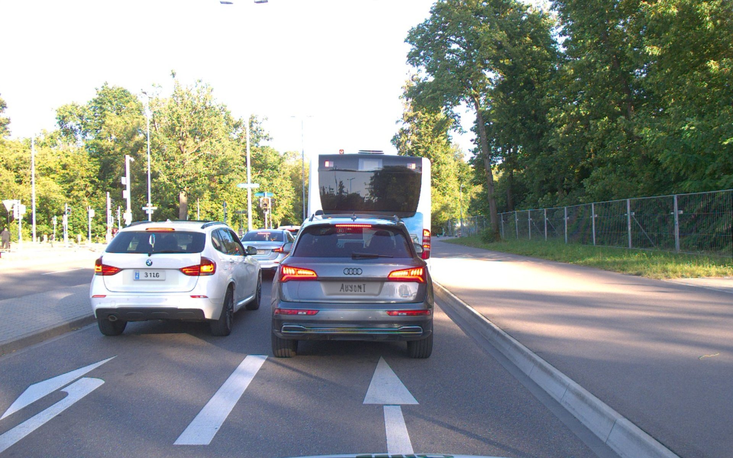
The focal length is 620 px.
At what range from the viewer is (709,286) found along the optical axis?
1220cm

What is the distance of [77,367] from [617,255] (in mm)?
17376

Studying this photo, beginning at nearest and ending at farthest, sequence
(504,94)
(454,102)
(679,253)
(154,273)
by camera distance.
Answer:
(154,273), (679,253), (454,102), (504,94)

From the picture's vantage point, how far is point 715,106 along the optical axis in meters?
20.8

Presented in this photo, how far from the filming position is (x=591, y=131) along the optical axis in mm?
28610

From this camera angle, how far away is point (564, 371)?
5.85 metres

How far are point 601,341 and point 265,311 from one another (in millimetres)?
6172

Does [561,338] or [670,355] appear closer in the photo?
[670,355]

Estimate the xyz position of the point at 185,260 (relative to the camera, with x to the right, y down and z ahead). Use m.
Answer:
(-2.30, 0.42, 7.60)

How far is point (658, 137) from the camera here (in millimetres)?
20400

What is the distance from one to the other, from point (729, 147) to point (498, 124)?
85.7 ft

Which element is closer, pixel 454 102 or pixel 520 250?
pixel 520 250

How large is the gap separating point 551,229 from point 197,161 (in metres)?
48.9

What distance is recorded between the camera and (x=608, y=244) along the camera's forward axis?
2365cm

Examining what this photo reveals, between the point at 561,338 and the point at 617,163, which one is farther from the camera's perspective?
the point at 617,163

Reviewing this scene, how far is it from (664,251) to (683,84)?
6.77 metres

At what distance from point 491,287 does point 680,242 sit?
1112cm

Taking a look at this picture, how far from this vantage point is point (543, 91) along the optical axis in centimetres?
3924

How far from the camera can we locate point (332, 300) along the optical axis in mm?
6494

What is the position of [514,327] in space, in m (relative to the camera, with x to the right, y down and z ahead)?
(1.93, 1.32, 8.39)

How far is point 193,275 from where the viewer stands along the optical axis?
25.4ft

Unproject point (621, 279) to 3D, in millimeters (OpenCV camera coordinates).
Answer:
(5699, 1175, 14103)

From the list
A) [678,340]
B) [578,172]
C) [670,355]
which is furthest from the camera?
[578,172]
